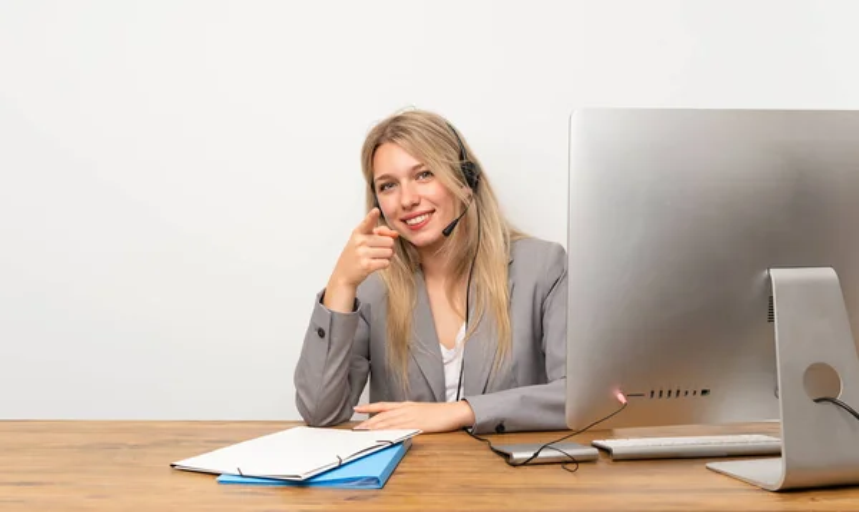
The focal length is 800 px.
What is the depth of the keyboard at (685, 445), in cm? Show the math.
Endpoints: (600, 450), (781, 444)
Physical size ≈ 27.9 cm
Size in the image = √((781 - 600)² + (450 - 444)²) = 181 px
Distance from the camera = focal length × physical size / size in the image = 800 × 27.9 / 181 = 123.3 cm
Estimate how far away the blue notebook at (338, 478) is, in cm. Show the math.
Endpoints: (217, 481), (410, 445)
Physical size ≈ 25.6 cm
Size in the image = √((410 - 217)² + (481 - 445)²) = 196 px
Distance from the camera = focal length × physical size / size in the image = 800 × 25.6 / 196 = 104.5 cm
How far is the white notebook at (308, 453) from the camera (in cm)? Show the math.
Endpoints: (172, 465), (416, 431)
Physical size ≈ 36.0 cm
Size in the image = √((416 - 172)² + (465 - 431)²) = 246 px
Distance from the camera = focal length × physical size / size in the image = 800 × 36.0 / 246 = 117.1 cm
